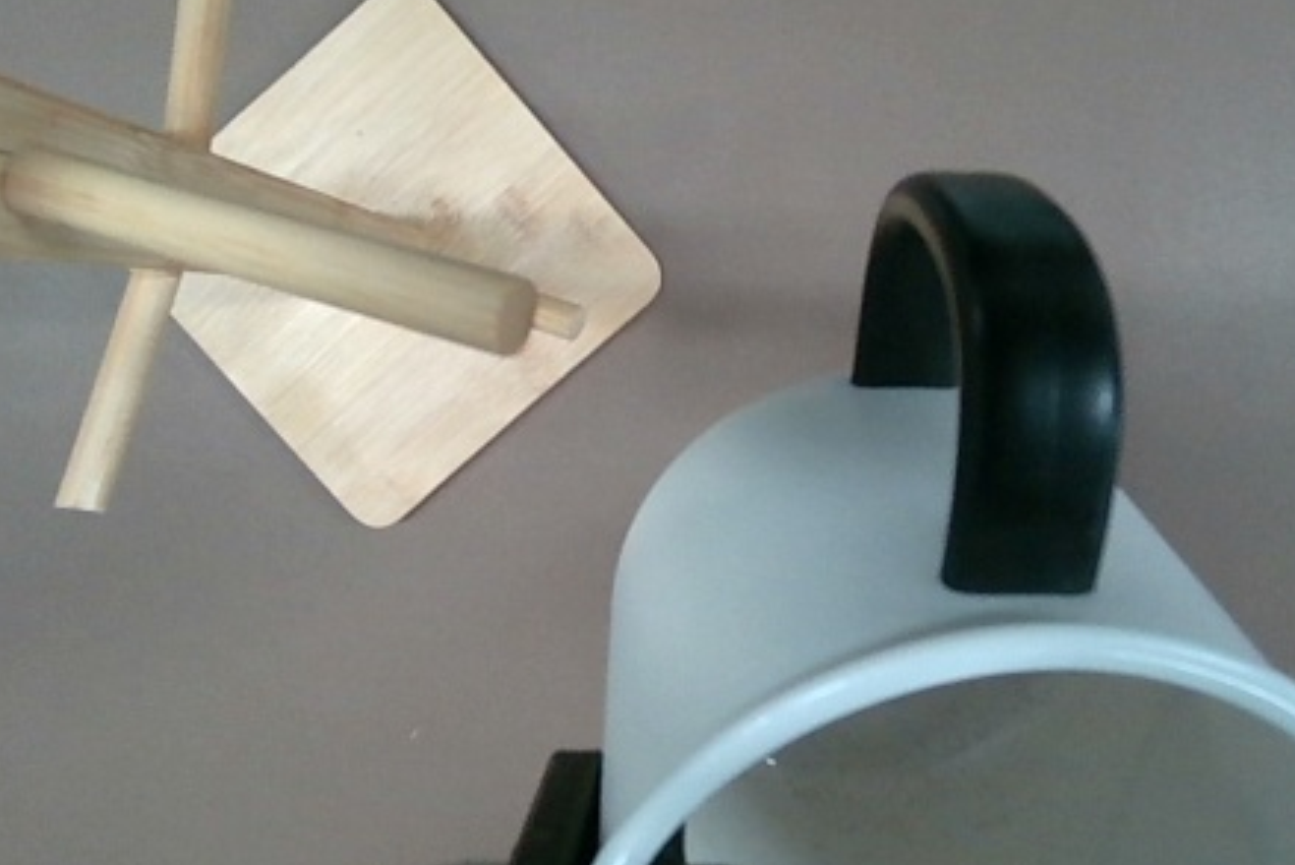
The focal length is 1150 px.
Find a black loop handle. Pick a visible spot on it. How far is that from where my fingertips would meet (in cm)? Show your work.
Where the fingertips would meet: pixel (610, 858), depth: about 16.4 cm
Black loop handle: pixel (983, 281), depth: about 11.2 cm
Ahead = object depth - fingertip depth = 11.2 - 16.4 = -5.2 cm
Right of the fingertips: about 4.0 cm
Down from the fingertips: about -7.6 cm
Straight-line distance = sqrt(ahead^2 + right^2 + down^2) = sqrt((-5.2)^2 + 4.0^2 + (-7.6)^2) = 10.0 cm
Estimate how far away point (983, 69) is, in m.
0.460
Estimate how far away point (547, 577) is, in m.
0.475
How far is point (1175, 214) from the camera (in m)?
0.469
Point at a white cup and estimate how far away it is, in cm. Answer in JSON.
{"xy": [1081, 780], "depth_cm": 18.5}
